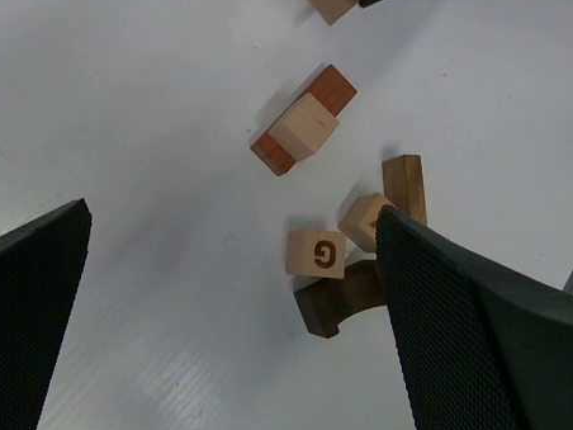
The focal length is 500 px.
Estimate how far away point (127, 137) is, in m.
0.327
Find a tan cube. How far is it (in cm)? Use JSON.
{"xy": [317, 251], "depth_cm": 32.1}
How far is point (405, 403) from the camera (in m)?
0.347
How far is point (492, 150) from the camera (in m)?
0.418
